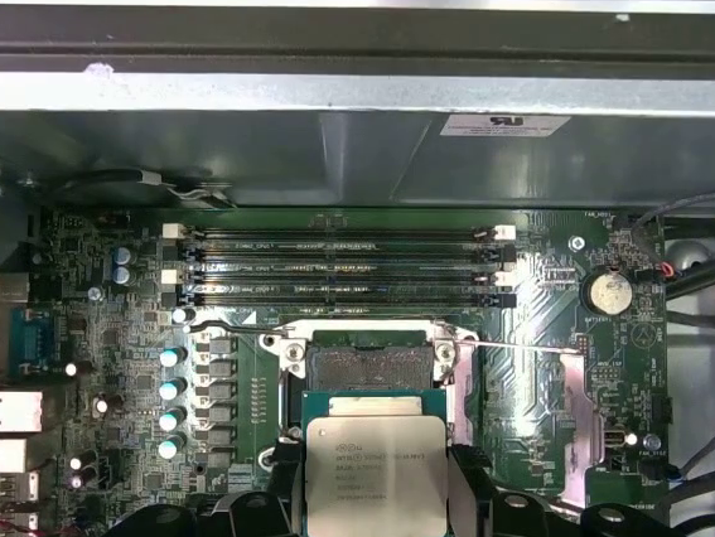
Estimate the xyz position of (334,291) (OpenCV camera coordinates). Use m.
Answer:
(-0.011, 0.011, 0.235)

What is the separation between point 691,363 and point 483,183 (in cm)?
15.7

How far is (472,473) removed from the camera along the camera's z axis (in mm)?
132

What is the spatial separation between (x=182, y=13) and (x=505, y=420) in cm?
21.5

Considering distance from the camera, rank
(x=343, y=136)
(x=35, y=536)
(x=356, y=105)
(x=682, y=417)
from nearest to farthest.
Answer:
1. (x=356, y=105)
2. (x=343, y=136)
3. (x=35, y=536)
4. (x=682, y=417)

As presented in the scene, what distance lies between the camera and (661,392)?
24.1cm

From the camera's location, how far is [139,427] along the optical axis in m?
0.231

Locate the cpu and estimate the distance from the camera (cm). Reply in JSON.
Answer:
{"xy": [373, 478], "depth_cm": 15.1}

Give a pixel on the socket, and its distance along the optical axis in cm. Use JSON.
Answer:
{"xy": [367, 364], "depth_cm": 23.3}

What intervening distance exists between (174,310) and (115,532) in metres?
0.139

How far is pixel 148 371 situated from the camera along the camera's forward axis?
9.14 inches

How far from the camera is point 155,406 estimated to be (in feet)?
0.759

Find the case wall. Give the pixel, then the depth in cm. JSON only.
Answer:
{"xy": [324, 153], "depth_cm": 15.4}

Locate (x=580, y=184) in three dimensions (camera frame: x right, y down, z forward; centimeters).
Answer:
(8.7, -3.3, 19.7)

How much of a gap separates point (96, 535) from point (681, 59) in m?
0.277

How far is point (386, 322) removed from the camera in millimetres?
235

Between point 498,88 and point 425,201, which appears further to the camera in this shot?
point 425,201

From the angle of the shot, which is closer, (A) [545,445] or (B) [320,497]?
(B) [320,497]

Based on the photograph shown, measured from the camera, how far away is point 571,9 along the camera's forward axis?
0.091m

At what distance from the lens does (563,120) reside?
123 mm
